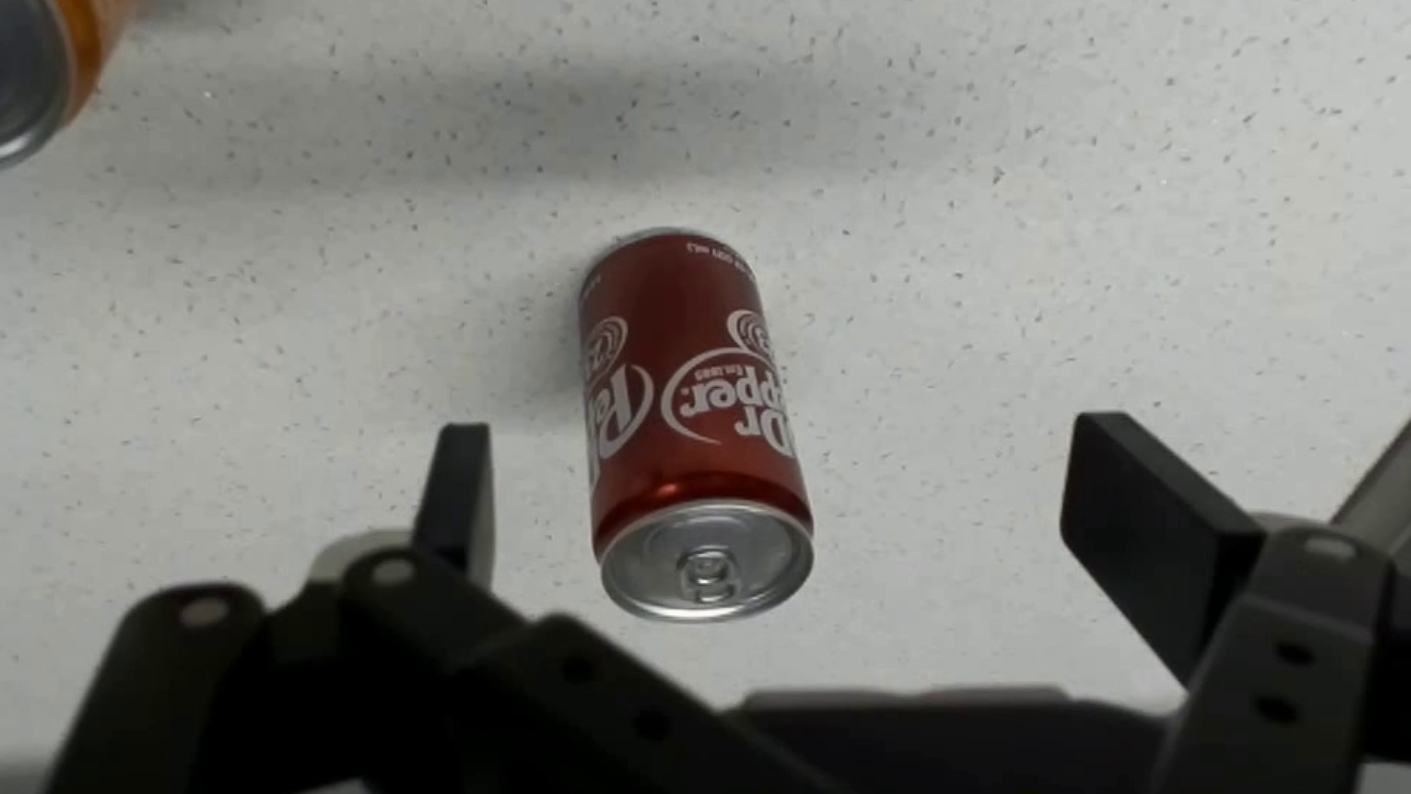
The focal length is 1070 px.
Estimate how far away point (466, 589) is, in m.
0.109
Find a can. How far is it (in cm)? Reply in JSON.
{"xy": [695, 475], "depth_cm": 25.9}
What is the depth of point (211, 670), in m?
0.098
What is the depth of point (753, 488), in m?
0.258
